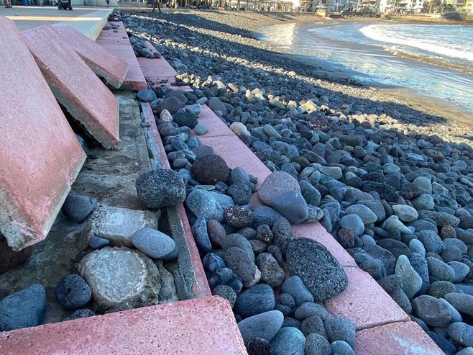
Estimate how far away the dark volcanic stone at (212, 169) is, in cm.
248.8
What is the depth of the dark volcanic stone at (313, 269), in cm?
178.6
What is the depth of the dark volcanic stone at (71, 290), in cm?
130.5
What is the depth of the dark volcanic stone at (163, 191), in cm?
183.1
